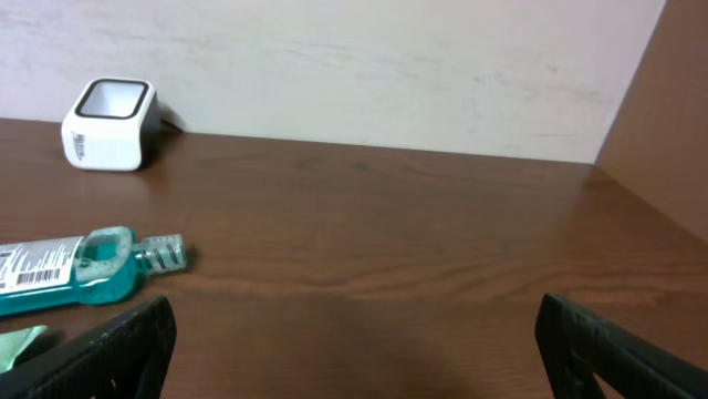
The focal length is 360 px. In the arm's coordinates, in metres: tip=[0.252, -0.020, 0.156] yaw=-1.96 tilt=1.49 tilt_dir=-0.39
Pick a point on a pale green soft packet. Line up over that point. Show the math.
Pale green soft packet: at (28, 334)
Spot straight below the gripper: below the image
Error right in the image: about -0.199 m
Error up in the image: about 0.091 m
Image right, in the arm's axes = (cos(yaw), sin(yaw)) = (cos(-1.96), sin(-1.96)) = (-0.379, -0.925)
Image up, in the arm's axes = (-sin(yaw), cos(yaw)) = (0.925, -0.379)
Move = error right * image right + error up * image up = -0.199 * (-0.379, -0.925) + 0.091 * (0.925, -0.379) = (0.160, 0.150) m
New position = tip + move = (0.252, -0.020) + (0.160, 0.150) = (0.412, 0.130) m
Distance to move = sqrt(0.160^2 + 0.150^2) = 0.219 m
Lined up already (within 0.02 m)? 0.219 >= 0.02, so no
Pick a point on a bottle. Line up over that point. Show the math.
Bottle: at (90, 269)
Spot straight below the gripper: below the image
Error right in the image: about -0.184 m
Error up in the image: about 0.136 m
Image right, in the arm's axes = (cos(yaw), sin(yaw)) = (cos(-1.96), sin(-1.96)) = (-0.379, -0.925)
Image up, in the arm's axes = (-sin(yaw), cos(yaw)) = (0.925, -0.379)
Move = error right * image right + error up * image up = -0.184 * (-0.379, -0.925) + 0.136 * (0.925, -0.379) = (0.196, 0.119) m
New position = tip + move = (0.252, -0.020) + (0.196, 0.119) = (0.448, 0.099) m
Distance to move = sqrt(0.196^2 + 0.119^2) = 0.229 m
Lined up already (within 0.02 m)? 0.229 >= 0.02, so no
